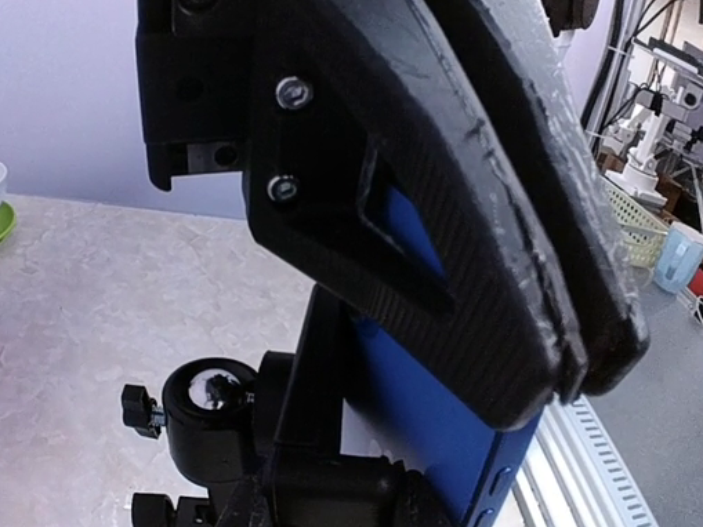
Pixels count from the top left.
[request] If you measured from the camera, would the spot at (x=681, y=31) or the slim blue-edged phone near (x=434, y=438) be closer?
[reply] The slim blue-edged phone near (x=434, y=438) is nearer.
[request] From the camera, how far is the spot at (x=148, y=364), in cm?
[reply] Estimated at 39.2 cm.
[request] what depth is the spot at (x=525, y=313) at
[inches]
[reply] Depth: 1.9 in.
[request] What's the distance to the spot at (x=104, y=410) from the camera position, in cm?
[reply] Close to 33.6 cm.
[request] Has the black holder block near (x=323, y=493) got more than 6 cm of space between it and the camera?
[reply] Yep.
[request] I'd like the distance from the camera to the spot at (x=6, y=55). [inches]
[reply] I'd estimate 21.3 in.
